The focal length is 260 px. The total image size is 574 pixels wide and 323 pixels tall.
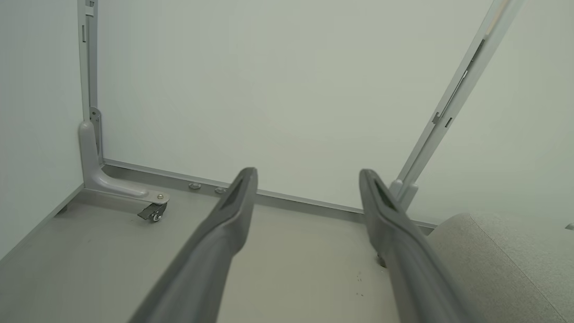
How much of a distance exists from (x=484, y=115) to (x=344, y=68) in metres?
0.501

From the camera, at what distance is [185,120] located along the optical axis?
0.744 meters

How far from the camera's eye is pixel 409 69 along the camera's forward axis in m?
0.711

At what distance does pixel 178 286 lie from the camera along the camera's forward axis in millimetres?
63

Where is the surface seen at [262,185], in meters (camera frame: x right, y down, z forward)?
(-0.079, 0.080, 0.862)

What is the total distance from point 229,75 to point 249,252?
1.623 feet

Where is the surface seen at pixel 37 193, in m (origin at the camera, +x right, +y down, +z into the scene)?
(-0.498, 0.063, 0.513)

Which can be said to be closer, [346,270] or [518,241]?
[518,241]

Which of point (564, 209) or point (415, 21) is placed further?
point (564, 209)

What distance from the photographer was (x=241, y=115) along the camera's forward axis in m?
0.747

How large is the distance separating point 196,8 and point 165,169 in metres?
0.470

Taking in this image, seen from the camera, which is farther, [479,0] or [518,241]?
[479,0]

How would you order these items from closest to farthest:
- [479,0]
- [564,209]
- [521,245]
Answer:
[521,245] → [479,0] → [564,209]

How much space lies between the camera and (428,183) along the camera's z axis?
0.907 m

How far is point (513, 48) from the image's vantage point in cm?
68.9

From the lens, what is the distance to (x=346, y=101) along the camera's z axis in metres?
0.747

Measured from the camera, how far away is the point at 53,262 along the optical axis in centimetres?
56.9

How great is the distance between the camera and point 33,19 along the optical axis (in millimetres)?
405

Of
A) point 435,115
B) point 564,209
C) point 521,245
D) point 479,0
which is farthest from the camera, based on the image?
point 564,209

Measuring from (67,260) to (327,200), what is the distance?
73.0 centimetres

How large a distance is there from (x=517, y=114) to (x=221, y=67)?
3.074 ft

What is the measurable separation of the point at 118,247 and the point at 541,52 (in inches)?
50.99

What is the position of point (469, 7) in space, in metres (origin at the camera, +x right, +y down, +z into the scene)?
(0.481, -0.408, 0.636)
